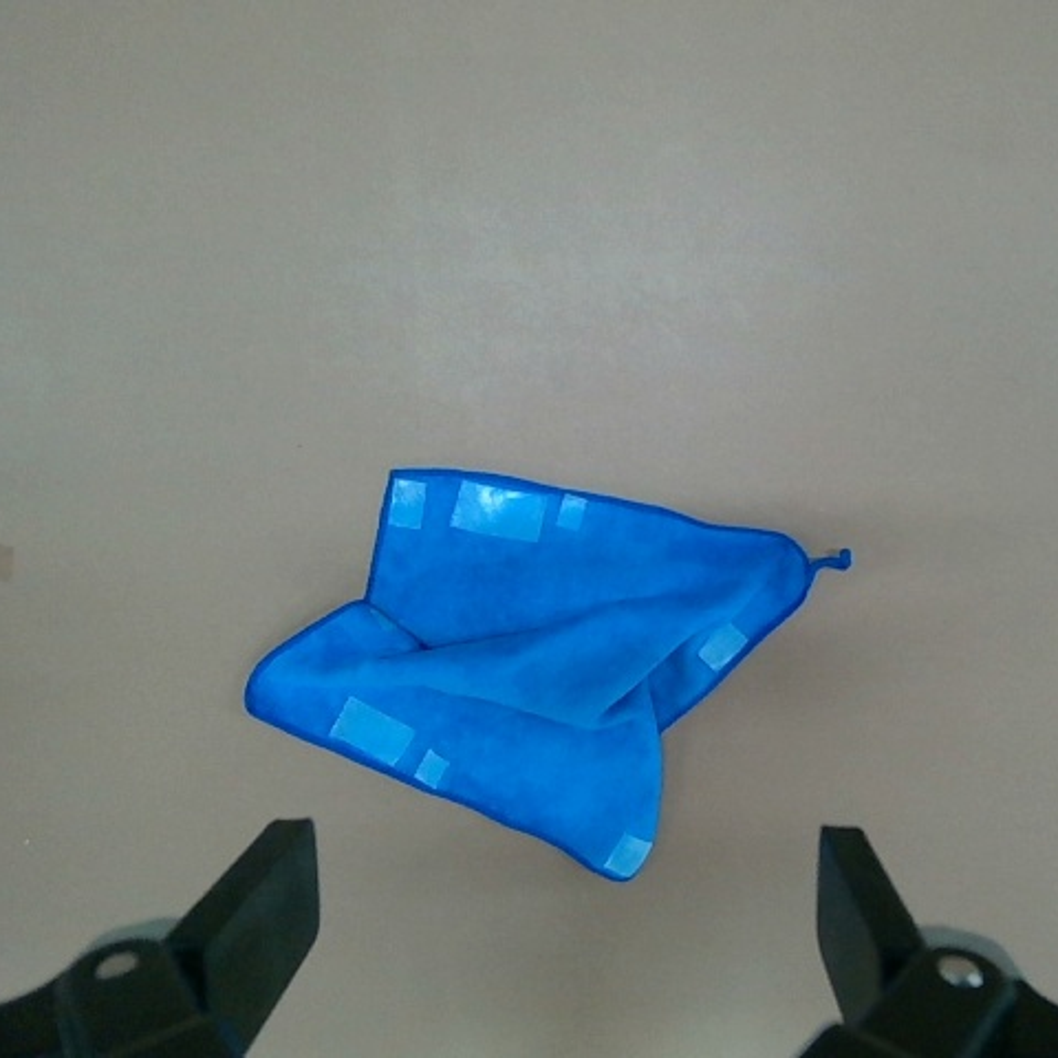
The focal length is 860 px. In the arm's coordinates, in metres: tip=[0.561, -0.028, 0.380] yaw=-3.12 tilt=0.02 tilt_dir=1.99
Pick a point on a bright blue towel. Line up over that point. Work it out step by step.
Bright blue towel: pixel (541, 627)
Spot straight below the gripper: (602, 544)
Offset right in the picture ≈ -0.041 m
Offset up in the picture ≈ -0.054 m
Picture right, in the arm's axes = (cos(yaw), sin(yaw)) = (cos(-3.12), sin(-3.12)) = (-1.000, -0.022)
Picture up, in the arm's axes = (-sin(yaw), cos(yaw)) = (0.022, -1.000)
Move = offset right · picture right + offset up · picture up = -0.041 · (-1.000, -0.022) + (-0.054) · (0.022, -1.000) = (0.040, 0.055) m
Goal = tip + move = (0.561, -0.028) + (0.040, 0.055) = (0.601, 0.027) m
Distance to move = √(0.040² + 0.055²) = 0.068 m
Lined up before moving (within 0.02 m)? 0.068 ≥ 0.02, so no
